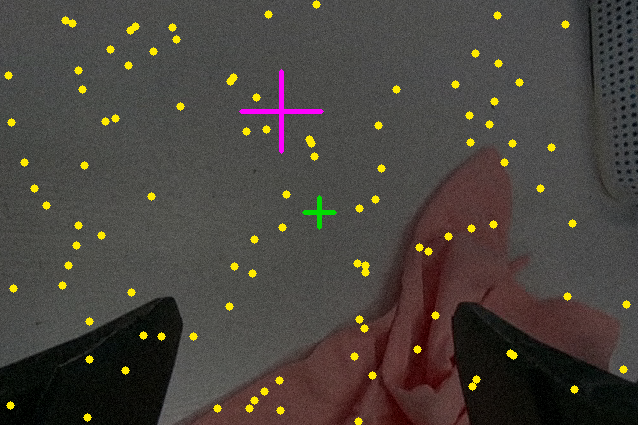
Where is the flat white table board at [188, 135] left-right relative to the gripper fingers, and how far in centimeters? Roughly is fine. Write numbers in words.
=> Left eight centimetres.
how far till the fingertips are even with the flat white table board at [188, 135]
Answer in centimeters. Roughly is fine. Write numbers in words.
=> Sixteen centimetres.
